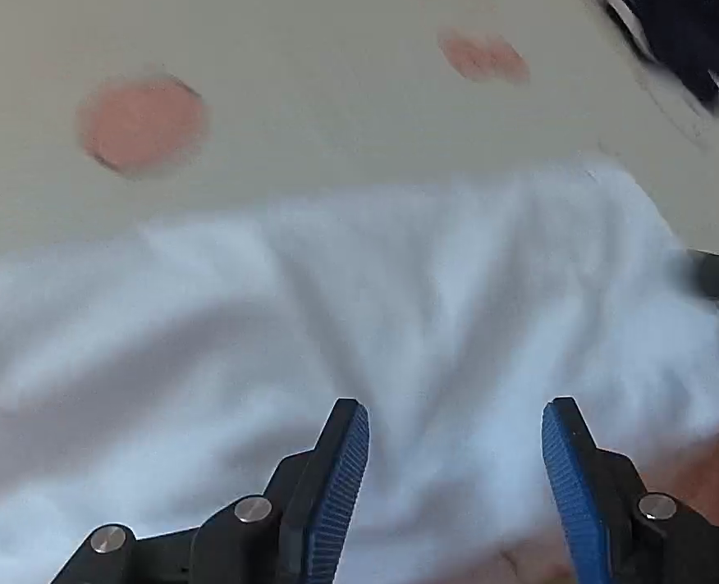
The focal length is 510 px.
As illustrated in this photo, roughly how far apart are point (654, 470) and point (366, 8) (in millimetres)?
306

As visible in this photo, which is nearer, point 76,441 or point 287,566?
point 287,566

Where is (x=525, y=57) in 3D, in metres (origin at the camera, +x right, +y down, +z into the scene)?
(0.105, -0.156, 0.295)

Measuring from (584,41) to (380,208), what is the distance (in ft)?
0.794

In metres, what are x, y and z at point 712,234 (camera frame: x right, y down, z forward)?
(0.234, -0.039, 0.278)

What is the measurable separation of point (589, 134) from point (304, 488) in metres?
0.281

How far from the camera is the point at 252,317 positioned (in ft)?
0.625

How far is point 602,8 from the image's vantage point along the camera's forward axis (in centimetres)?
35.3

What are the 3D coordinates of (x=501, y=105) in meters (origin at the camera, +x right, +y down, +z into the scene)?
(0.079, -0.109, 0.272)

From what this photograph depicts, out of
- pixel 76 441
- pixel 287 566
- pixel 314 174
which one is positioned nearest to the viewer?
pixel 287 566

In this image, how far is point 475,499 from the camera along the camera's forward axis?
0.186 meters

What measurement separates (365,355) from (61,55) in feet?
0.764

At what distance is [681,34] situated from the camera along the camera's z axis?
1.087 feet

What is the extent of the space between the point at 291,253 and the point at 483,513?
0.426ft

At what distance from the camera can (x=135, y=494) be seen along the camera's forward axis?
15.9cm

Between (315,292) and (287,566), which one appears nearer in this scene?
(287,566)

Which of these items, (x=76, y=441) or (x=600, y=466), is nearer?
(x=600, y=466)

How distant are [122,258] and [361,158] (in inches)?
4.69

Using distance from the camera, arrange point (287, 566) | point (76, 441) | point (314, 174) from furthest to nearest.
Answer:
1. point (314, 174)
2. point (76, 441)
3. point (287, 566)

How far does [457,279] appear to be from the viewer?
21.4 cm

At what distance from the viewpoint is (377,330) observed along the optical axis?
202mm

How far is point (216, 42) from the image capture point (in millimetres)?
246

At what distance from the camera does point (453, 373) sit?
200mm
